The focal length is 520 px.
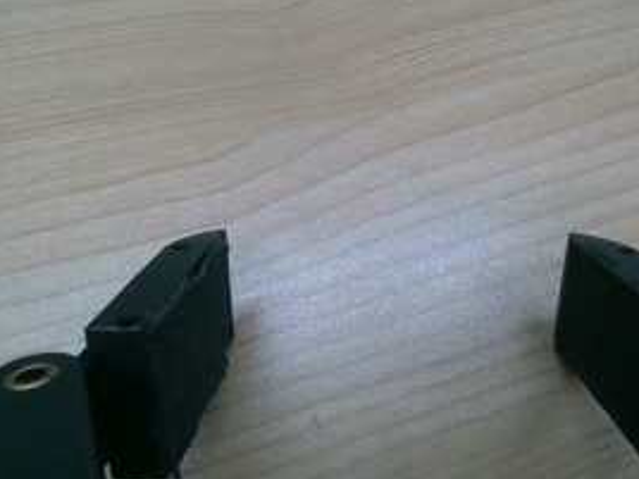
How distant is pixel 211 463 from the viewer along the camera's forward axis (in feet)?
0.32

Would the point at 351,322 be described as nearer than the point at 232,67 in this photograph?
Yes

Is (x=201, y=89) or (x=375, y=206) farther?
(x=201, y=89)

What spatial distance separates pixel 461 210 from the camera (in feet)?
0.40

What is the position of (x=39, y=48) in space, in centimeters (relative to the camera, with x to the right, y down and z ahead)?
(-8.1, -5.5, 15.2)

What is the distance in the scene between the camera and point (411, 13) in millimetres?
155

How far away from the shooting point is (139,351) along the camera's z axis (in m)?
0.06

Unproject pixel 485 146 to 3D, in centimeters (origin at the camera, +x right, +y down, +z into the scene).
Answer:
(4.2, -2.4, 13.0)

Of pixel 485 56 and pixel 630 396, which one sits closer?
pixel 630 396

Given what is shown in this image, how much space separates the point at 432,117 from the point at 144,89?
0.08 meters

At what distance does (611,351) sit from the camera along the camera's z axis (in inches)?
2.96

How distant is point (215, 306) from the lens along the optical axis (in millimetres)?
84

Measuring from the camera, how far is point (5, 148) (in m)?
0.14

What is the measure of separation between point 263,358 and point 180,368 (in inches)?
1.39

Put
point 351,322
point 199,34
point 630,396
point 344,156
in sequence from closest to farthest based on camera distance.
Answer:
point 630,396, point 351,322, point 344,156, point 199,34

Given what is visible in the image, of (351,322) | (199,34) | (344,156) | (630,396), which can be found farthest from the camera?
(199,34)

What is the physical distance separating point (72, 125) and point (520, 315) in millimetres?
120

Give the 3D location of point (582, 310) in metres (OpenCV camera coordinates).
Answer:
(0.043, 0.012, 0.082)

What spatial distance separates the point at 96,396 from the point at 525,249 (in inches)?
3.59

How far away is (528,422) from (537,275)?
0.03 m

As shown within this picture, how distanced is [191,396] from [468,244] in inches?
2.75

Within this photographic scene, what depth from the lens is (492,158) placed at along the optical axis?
0.420 feet

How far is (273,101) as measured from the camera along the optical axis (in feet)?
0.46
